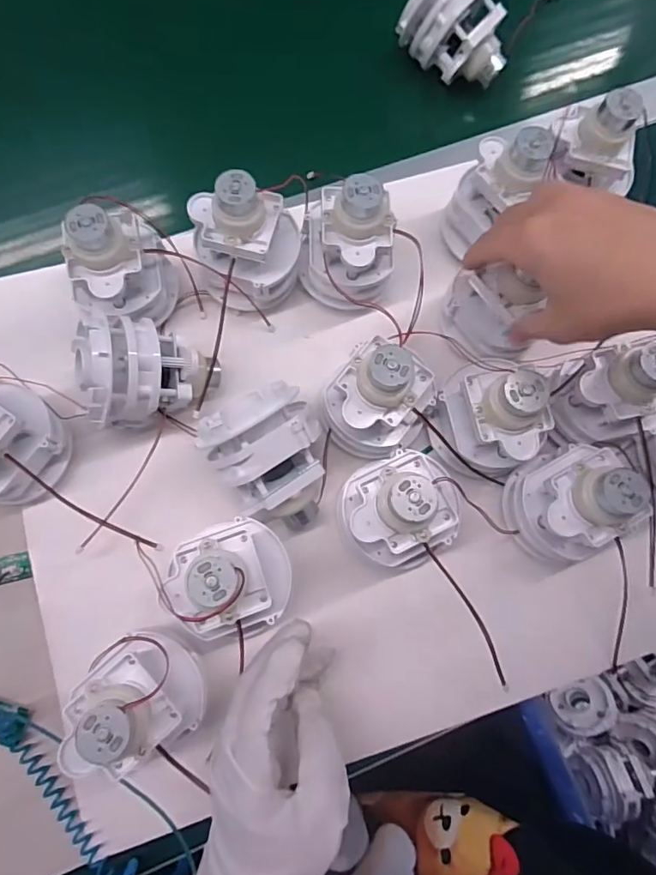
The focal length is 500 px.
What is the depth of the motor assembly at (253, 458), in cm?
29.3
